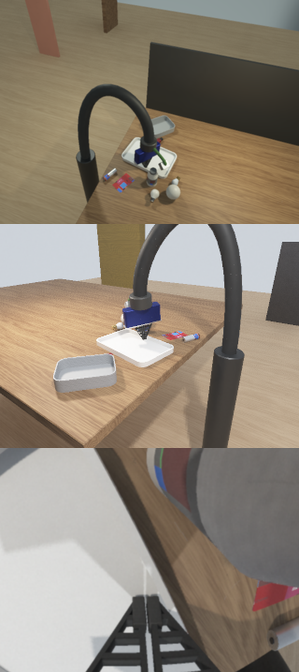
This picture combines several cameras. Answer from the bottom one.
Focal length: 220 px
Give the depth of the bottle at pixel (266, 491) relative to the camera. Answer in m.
Roughly 0.031 metres from the viewpoint.
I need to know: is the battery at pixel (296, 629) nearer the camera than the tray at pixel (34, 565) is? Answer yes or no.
No
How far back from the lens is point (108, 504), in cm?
Somewhere near 9.7 centimetres.
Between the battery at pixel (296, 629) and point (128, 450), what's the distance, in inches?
Estimated: 8.0 inches.
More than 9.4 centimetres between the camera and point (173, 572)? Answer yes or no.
Yes
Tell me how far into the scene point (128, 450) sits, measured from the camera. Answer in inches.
Approximately 3.5 inches.
